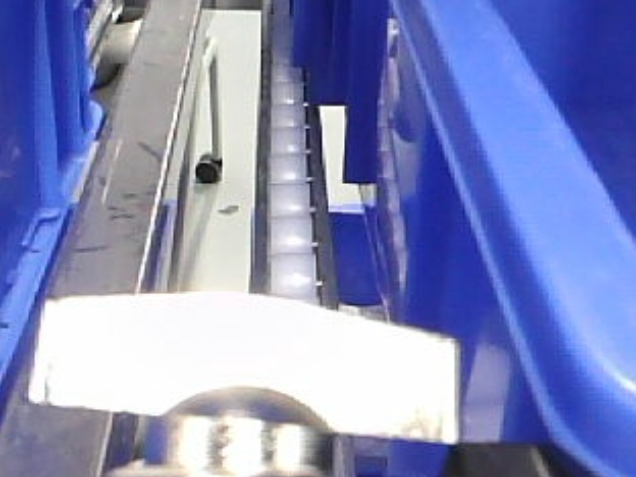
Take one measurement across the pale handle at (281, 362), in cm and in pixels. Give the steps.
Real span ≈ 4.8 cm
Endpoints: (37, 339), (457, 380)
Apparent span = √((457 − 37)² + (380 − 339)²) = 422 px
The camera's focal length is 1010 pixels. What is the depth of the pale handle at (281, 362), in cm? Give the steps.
Distance = focal length × real span / apparent span = 1010 × 4.8 / 422 = 11.5 cm
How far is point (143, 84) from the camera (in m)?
0.563
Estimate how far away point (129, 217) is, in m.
0.454
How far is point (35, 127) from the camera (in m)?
0.453
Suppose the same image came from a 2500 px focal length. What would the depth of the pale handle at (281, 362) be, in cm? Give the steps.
Distance = focal length × real span / apparent span = 2500 × 4.8 / 422 = 28.4 cm
